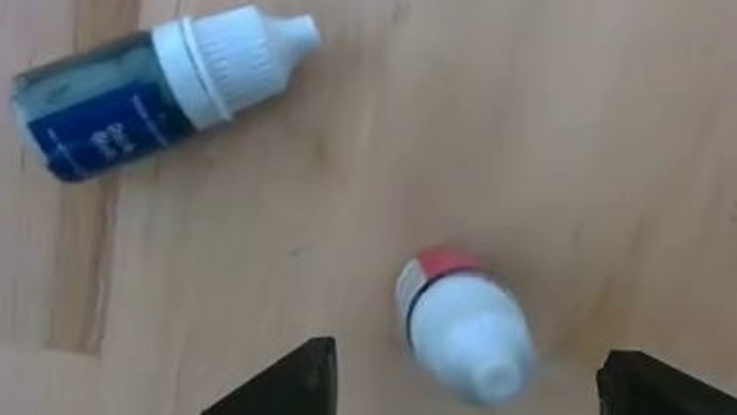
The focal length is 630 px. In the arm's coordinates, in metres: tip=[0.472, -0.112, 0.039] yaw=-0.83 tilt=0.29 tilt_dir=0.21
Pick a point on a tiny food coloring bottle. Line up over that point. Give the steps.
Tiny food coloring bottle: pixel (460, 324)
Going straight down, the gripper lands at: (476, 369)
Gap right in the picture ≈ -0.005 m
Gap up in the picture ≈ 0.012 m
Picture right, in the arm's axes = (cos(yaw), sin(yaw)) = (cos(-0.83), sin(-0.83)) = (0.675, -0.738)
Picture up, in the arm's axes = (-sin(yaw), cos(yaw)) = (0.738, 0.675)
Move = gap right * picture right + gap up * picture up = -0.005 * (0.675, -0.738) + 0.012 * (0.738, 0.675) = (0.005, 0.012) m
Goal = tip + move = (0.472, -0.112) + (0.005, 0.012) = (0.477, -0.100) m
Length of the move = sqrt(0.005^2 + 0.012^2) = 0.013 m
Lined up to begin with (within 0.02 m)? 0.013 < 0.02, so yes
